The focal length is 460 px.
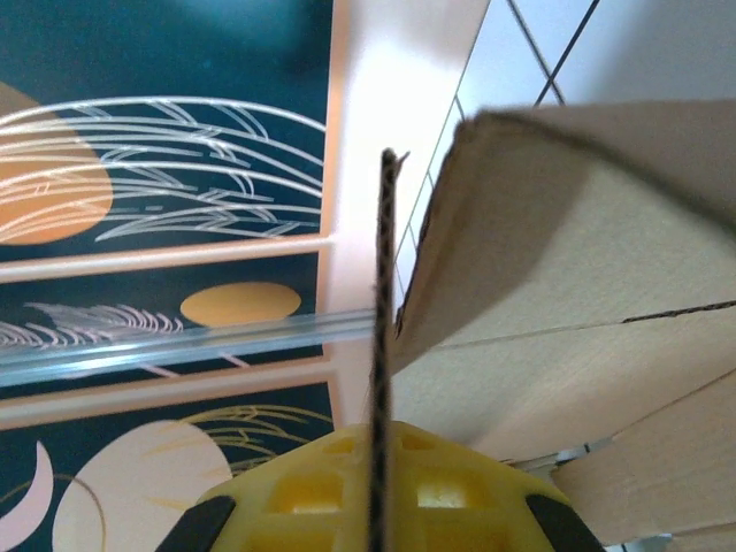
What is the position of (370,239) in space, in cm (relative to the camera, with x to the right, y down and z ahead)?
(0.4, -5.3, 59.3)

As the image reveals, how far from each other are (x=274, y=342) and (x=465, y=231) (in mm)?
729

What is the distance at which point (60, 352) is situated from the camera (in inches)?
28.04

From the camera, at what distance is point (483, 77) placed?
0.340 m

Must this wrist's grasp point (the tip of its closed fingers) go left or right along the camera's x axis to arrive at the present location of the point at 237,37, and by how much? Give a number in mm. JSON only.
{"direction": "left", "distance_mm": 92}

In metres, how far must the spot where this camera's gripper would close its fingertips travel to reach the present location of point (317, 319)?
0.706

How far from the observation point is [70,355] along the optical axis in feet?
2.349

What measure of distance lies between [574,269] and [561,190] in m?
0.024

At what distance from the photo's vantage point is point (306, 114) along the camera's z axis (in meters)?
0.383

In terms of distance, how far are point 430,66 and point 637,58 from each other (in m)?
0.187

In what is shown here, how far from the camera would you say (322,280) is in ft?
2.214

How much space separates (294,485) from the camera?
0.232ft

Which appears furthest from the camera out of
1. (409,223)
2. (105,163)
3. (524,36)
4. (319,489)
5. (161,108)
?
(409,223)

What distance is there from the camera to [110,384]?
73.3cm

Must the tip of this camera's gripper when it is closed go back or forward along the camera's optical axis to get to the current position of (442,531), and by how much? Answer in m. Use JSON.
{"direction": "back", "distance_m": 0.036}

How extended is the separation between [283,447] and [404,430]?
2.288 ft

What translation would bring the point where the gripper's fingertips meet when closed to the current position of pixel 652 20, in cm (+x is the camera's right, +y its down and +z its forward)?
(12.0, -14.6, 9.9)

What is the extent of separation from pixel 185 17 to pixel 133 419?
0.631m

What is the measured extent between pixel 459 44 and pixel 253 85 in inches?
6.35

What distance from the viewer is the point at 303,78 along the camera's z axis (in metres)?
0.351

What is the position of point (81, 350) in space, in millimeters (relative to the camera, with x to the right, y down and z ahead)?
(-458, 111, 720)

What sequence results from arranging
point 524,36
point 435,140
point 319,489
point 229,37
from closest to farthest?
point 319,489
point 524,36
point 229,37
point 435,140

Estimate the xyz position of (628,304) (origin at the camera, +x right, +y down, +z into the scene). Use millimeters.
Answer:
(62, 6, 107)

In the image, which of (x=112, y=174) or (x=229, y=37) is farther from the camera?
(x=112, y=174)

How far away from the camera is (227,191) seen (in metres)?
0.455

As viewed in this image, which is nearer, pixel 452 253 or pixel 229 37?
pixel 452 253
